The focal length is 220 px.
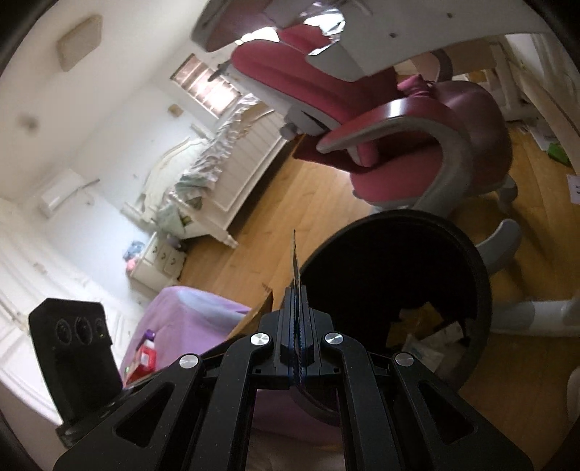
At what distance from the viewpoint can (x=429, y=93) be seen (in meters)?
0.42

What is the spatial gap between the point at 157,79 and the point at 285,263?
4.47 meters

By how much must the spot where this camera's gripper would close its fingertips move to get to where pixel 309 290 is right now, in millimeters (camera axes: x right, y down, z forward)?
(29, 41, 222)

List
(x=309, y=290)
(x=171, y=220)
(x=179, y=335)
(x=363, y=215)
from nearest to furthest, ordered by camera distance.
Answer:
(x=179, y=335) → (x=309, y=290) → (x=363, y=215) → (x=171, y=220)

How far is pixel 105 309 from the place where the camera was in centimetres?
145.8

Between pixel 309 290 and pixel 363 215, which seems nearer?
pixel 309 290

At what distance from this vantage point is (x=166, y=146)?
3.27 meters

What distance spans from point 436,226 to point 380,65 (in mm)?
188

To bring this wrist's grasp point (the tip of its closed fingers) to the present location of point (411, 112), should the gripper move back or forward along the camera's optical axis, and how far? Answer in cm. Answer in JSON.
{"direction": "forward", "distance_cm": 6.4}

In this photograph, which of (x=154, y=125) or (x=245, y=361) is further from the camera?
(x=154, y=125)

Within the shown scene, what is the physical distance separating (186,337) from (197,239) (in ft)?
9.66

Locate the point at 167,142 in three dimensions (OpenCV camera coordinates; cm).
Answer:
(-219.3, -176.2, 328.5)

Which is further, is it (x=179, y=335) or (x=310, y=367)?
(x=179, y=335)

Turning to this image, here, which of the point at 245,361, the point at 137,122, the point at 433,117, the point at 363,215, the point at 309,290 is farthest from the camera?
the point at 137,122

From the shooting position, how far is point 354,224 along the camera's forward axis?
12.98 inches

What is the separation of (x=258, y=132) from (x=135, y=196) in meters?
2.45

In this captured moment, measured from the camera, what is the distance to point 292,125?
0.56 meters

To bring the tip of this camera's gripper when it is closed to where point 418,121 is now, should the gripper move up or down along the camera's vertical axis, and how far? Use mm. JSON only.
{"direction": "up", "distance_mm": 170}

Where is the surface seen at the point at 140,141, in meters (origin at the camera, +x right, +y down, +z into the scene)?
(-2.604, -1.737, 2.975)

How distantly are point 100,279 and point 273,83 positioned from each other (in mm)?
3040

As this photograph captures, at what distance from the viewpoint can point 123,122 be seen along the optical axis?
270.8 cm

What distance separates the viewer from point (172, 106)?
325.6cm

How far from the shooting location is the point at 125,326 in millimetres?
1472

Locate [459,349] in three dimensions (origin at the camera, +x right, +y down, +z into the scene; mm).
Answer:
(286, 183, 267)

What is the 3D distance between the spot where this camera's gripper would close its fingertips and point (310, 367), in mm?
61

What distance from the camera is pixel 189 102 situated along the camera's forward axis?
3364 mm

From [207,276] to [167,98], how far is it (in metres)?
3.64
